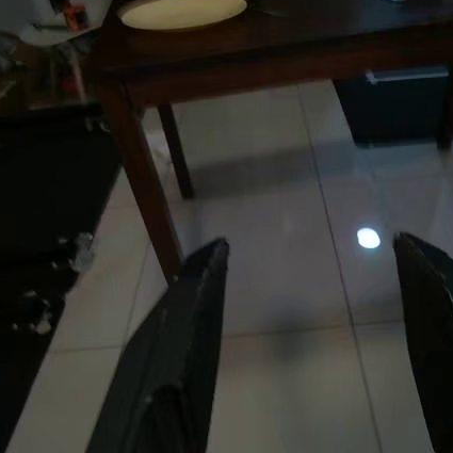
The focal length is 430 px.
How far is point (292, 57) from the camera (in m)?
0.58
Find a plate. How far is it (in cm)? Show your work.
Pixel: (184, 10)
Opposite edges: (121, 18), (245, 1)
Size in pixels = √((245 − 121)² + (18 − 1)²) = 125 px
Actual size ≈ 21.2 cm
Distance = focal length × actual size ÷ size in pixels = 430 × 21.2 ÷ 125 = 72.9 cm
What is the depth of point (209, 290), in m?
0.09
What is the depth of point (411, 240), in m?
0.10
